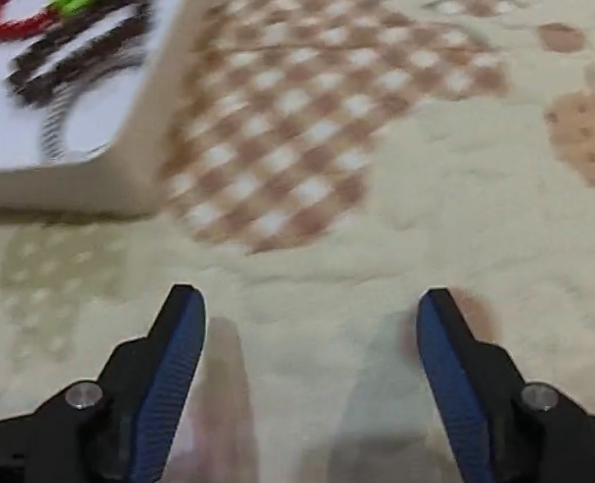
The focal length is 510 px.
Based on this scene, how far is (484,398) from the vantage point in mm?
82

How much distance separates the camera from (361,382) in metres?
0.13

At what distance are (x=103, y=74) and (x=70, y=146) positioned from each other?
0.04m

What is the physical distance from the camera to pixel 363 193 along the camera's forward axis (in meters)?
0.15

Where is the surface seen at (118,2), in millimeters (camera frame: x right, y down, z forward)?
(-86, -111, 208)

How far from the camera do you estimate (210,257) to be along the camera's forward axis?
0.15m

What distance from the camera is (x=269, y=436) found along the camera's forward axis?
0.417ft

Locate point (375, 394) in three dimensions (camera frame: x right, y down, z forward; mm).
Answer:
(20, 41, 127)

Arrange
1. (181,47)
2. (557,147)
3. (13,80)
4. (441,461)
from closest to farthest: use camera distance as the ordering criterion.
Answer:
(441,461)
(557,147)
(181,47)
(13,80)

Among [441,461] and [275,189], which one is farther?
[275,189]

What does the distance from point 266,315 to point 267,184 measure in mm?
43

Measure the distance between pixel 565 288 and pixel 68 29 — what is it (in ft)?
0.75

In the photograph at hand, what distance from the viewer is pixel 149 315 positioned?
14.7 cm

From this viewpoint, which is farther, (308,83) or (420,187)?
(308,83)

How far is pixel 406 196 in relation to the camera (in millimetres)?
150

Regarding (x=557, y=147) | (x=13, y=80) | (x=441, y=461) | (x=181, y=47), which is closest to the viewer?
(x=441, y=461)

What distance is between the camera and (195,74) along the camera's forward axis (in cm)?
18.5

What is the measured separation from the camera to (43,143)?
177 millimetres

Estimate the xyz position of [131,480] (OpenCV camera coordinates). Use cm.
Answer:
(-2.6, 3.8, 7.0)

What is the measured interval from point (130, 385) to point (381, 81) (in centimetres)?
13.2

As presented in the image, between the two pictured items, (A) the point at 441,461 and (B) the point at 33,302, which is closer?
(A) the point at 441,461

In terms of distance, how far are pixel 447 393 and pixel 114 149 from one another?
0.11m
